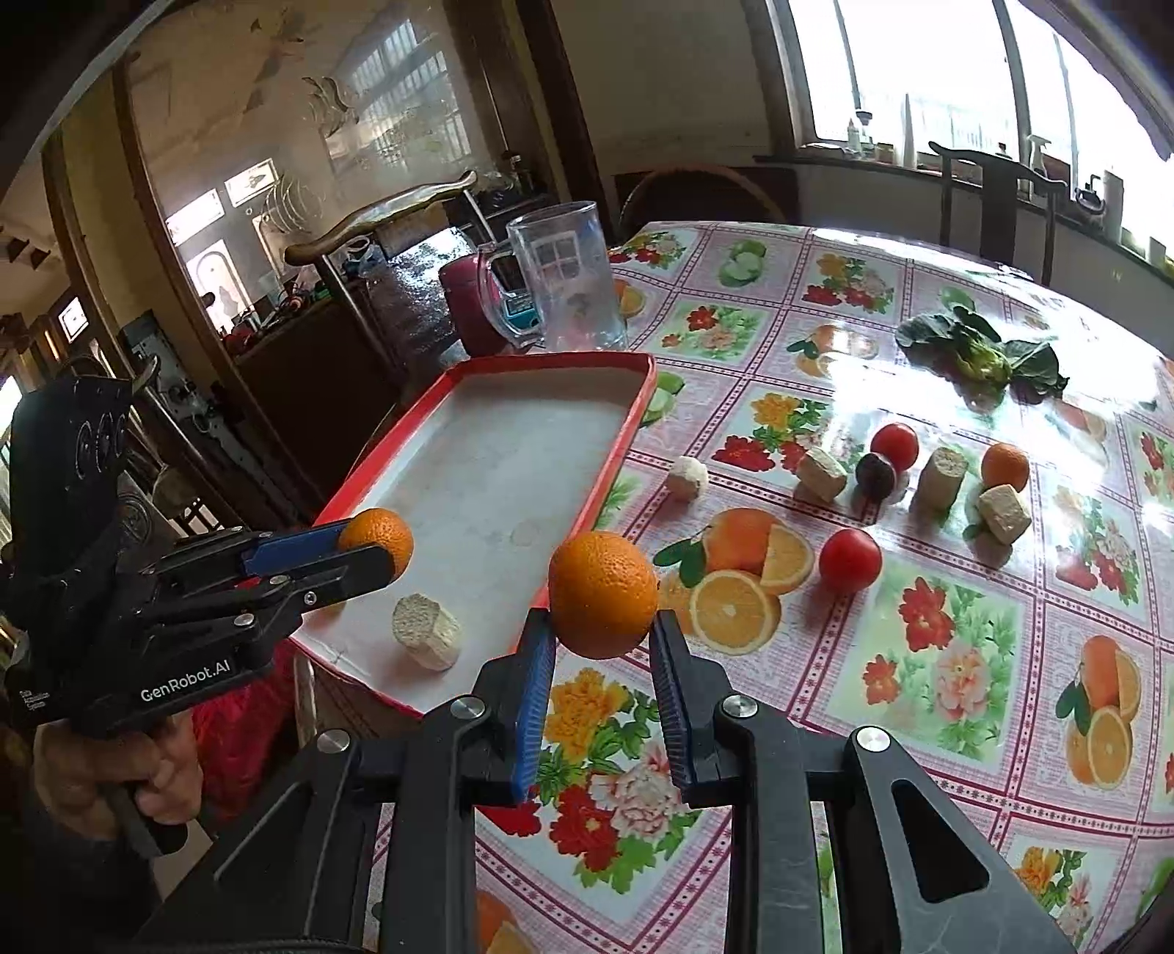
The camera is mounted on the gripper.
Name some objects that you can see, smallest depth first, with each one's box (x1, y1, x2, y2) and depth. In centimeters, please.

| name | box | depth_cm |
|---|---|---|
| red tomato | [819, 529, 883, 594] | 18.9 |
| dark purple round fruit | [855, 452, 897, 501] | 22.8 |
| red tomato | [870, 423, 919, 472] | 23.0 |
| clear glass mug | [478, 202, 627, 352] | 33.5 |
| white tray with red rim | [294, 352, 656, 713] | 33.6 |
| dark wooden chair | [619, 164, 787, 241] | 143.2 |

